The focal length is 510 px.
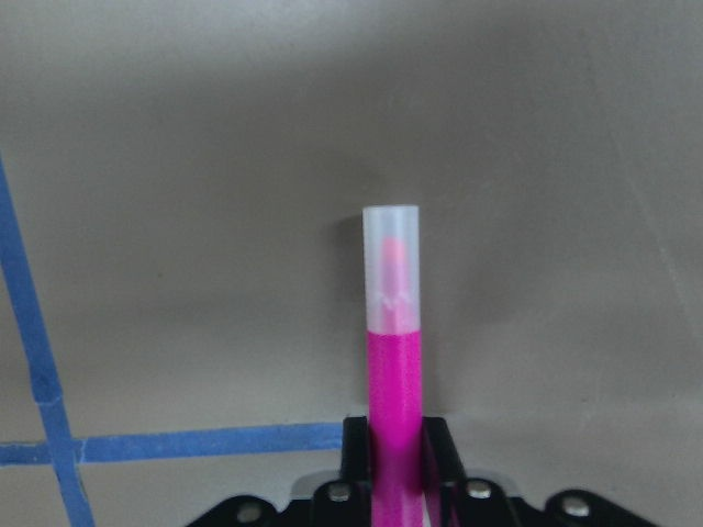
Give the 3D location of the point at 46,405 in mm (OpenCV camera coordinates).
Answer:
(-110, 50, 182)

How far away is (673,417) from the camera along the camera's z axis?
0.526ft

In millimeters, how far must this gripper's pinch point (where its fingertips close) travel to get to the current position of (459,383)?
29

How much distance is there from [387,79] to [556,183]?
58 mm

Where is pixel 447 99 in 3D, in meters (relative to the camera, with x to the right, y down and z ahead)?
(0.027, -0.048, 0.147)

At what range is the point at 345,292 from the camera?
0.16m

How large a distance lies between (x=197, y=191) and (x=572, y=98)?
0.12m

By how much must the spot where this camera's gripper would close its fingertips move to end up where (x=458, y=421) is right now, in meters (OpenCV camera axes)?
(0.022, -0.006, 0.007)

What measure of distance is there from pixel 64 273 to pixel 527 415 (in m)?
0.16

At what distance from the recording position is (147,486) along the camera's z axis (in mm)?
185

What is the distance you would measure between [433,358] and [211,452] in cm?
8.5

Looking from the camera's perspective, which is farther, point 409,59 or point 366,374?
point 366,374

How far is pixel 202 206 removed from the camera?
16.1 centimetres

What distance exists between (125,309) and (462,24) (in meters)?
0.14

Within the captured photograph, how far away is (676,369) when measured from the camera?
157 millimetres

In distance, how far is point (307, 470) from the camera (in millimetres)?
177

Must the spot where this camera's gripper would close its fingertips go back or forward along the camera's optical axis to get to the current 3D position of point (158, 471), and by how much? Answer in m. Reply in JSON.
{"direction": "forward", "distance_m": 0.023}

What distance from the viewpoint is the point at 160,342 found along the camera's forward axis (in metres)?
0.17

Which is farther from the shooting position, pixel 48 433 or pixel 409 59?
pixel 48 433

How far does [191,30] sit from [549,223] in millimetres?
121

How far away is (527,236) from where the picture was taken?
15.3 centimetres

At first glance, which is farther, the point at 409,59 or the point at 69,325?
the point at 69,325

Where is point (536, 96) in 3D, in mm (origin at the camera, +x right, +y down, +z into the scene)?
(52, -48, 145)

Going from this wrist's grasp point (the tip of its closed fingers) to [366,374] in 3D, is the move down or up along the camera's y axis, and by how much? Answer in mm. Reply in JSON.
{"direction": "up", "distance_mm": 21}

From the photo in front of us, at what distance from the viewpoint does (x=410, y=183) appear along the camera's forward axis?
0.15 metres
